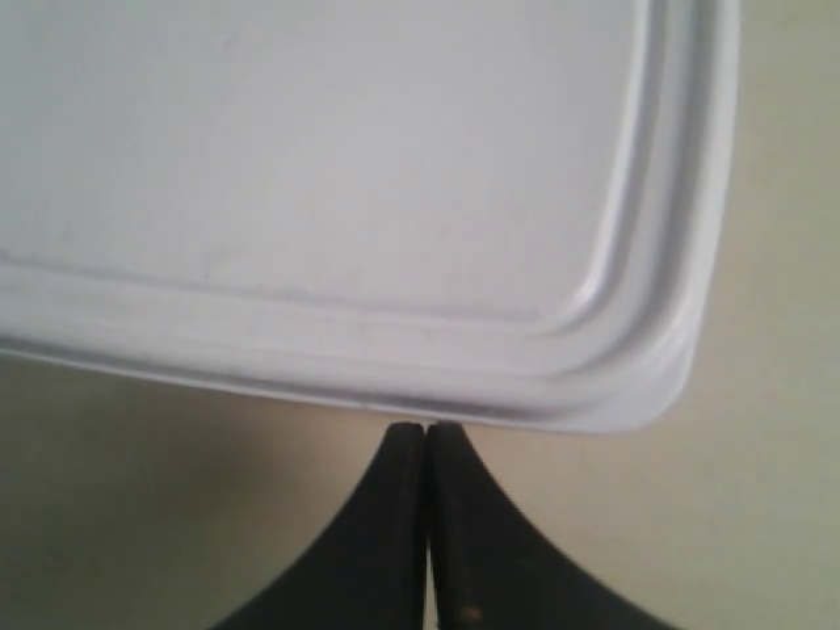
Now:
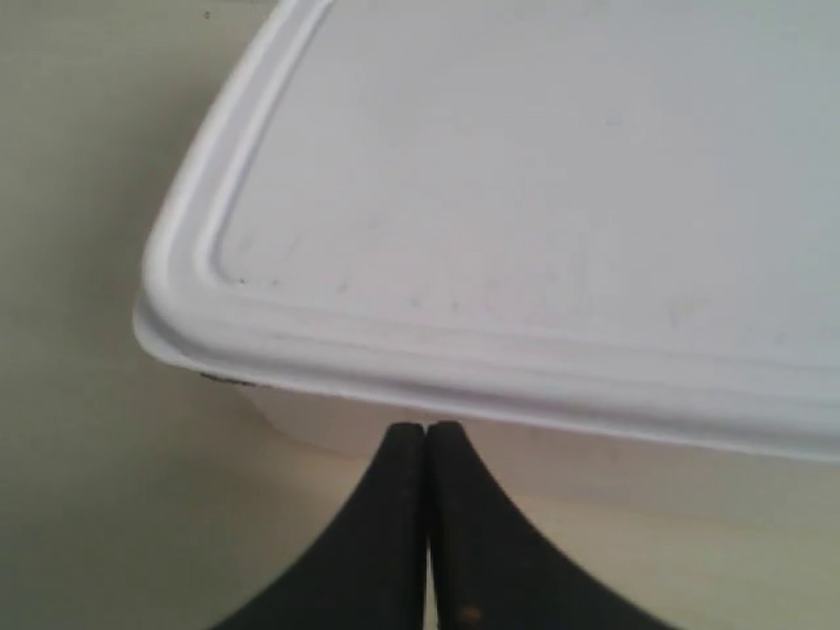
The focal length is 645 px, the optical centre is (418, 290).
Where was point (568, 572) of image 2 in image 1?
on the gripper
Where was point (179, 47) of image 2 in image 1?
out of view
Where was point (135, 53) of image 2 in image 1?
out of view
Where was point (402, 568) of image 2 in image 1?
on the gripper
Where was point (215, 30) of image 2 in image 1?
out of view
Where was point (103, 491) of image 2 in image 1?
out of view
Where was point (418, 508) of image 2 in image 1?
on the gripper
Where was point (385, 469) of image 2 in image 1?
on the gripper
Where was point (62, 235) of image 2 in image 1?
out of view
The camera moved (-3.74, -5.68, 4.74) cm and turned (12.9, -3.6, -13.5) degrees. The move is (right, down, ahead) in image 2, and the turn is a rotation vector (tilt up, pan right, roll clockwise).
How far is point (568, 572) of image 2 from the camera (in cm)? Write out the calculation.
In image 1: it moves with the camera, so can't triangulate
Depth by eye ≈ 7.1 cm
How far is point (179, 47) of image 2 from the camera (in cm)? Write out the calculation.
In image 1: out of view, so can't triangulate
Depth by eye ≈ 28.3 cm
